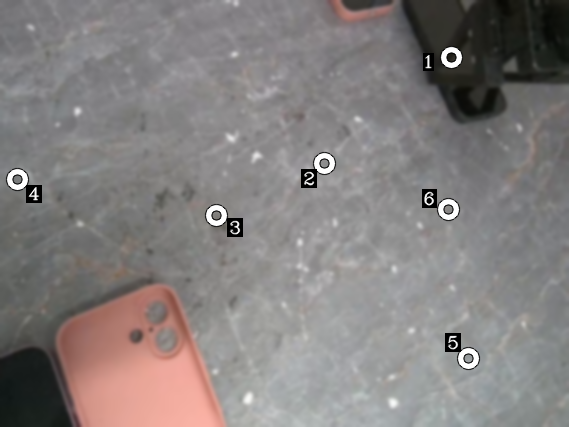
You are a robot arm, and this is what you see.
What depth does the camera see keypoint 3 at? It's 28.0 cm away.
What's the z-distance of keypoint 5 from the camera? The camera is 32.3 cm from keypoint 5.
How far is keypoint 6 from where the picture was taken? Its depth is about 37.2 cm.
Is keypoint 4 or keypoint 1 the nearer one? Pretty sure it's keypoint 4.
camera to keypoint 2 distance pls About 33.5 cm from the camera.
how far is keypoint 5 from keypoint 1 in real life I get 26.3 cm.
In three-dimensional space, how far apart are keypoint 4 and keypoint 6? 34.8 cm
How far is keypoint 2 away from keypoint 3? Somewhere around 10.7 cm.
